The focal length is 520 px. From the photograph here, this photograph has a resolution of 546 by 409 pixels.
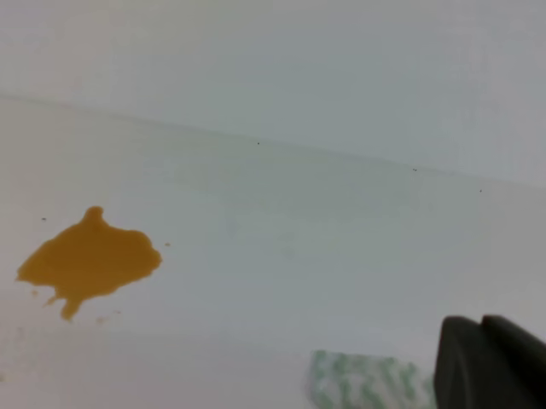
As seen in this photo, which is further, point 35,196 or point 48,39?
point 48,39

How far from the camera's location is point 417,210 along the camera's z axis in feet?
1.730

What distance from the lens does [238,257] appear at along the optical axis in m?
0.431

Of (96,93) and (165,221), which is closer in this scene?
(165,221)

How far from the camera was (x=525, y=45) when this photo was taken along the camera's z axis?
519 millimetres

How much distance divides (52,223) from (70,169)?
0.094m

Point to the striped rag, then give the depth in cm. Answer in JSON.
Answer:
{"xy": [366, 381], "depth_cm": 33.7}

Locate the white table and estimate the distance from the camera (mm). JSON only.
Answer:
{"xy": [298, 239], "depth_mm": 462}

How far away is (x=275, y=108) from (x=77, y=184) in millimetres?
238

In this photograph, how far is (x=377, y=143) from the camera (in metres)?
0.605

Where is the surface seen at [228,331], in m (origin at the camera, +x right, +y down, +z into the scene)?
(-0.025, 0.077, 0.360)

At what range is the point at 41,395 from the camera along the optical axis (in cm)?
30.4

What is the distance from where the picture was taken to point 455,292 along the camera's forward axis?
16.73 inches

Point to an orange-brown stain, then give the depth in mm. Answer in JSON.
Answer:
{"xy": [89, 263], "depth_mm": 403}

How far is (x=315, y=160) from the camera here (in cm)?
59.2

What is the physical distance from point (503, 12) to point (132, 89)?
0.404 meters

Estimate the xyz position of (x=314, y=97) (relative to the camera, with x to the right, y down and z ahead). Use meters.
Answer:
(0.057, -0.138, 0.585)

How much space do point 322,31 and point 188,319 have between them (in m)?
0.338

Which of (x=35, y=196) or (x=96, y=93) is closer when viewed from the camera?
(x=35, y=196)

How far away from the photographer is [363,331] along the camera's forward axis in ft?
1.227
